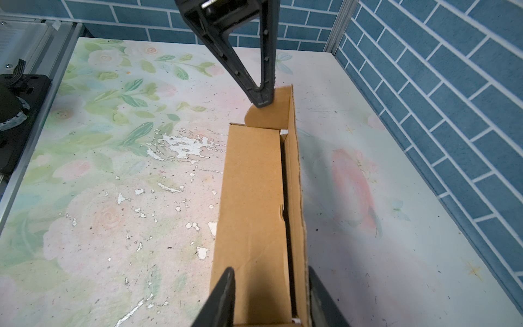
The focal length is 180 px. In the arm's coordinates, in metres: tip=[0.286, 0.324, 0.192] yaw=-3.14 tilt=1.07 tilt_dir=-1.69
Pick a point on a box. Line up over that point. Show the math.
Box: pixel (260, 245)
Where the gripper would land: (256, 281)
Error right in the picture ≈ 0.002 m
Error up in the picture ≈ 0.019 m
Picture right, in the arm's axes = (cos(yaw), sin(yaw)) = (cos(-3.14), sin(-3.14)) = (-1.000, -0.002)
Picture up, in the arm's axes = (-sin(yaw), cos(yaw)) = (0.002, -1.000)
Move = error right × picture right + error up × picture up = 0.002 × (-1.000, -0.002) + 0.019 × (0.002, -1.000) = (-0.002, -0.019) m
Goal = tip + move = (0.286, 0.324) + (-0.002, -0.019) = (0.284, 0.305) m
Length of the move = √((-0.002)² + (-0.019)²) = 0.019 m
Lined up before the move (within 0.02 m)? 0.019 < 0.02, so yes
